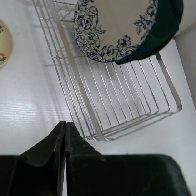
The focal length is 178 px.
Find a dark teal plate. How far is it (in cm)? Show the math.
Location: (165, 25)
Endpoints: (73, 29), (178, 29)
Apparent size = 178 - 73 = 105 px
Physical size: about 25.3 cm
Depth = focal length * physical size / apparent size = 178 * 25.3 / 105 = 42.9 cm
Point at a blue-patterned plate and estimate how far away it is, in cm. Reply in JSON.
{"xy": [117, 21], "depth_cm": 40.7}
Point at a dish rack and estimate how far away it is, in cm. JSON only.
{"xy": [126, 103], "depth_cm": 52.7}
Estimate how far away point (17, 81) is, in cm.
36.9
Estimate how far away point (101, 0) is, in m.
0.426
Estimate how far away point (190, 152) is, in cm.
62.7
